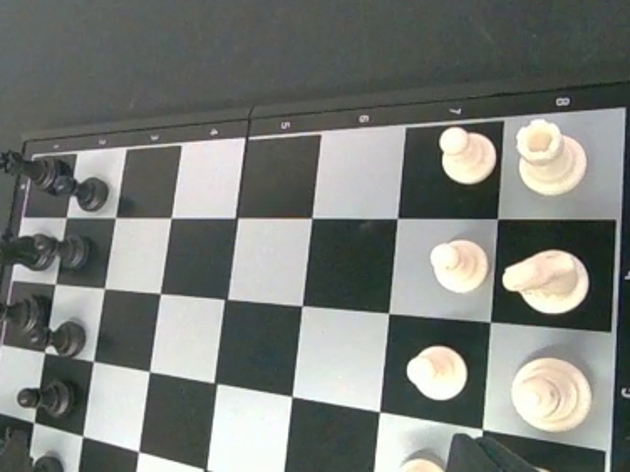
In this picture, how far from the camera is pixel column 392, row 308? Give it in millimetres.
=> approx. 217 millimetres
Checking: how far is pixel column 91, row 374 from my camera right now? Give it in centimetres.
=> approx. 26.8 centimetres
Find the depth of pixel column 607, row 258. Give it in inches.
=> approx. 7.6 inches
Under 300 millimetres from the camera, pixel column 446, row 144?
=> yes
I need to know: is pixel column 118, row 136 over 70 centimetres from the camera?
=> no
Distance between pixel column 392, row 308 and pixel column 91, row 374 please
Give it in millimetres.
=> approx. 134 millimetres
